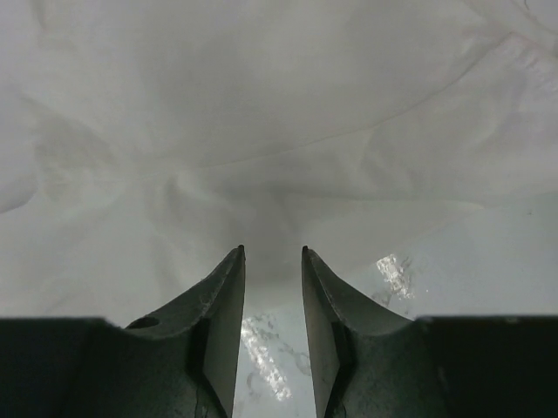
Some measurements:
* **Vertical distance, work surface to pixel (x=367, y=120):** 0.0 inches
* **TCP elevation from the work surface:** 1.0 inches
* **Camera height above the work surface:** 6.8 inches
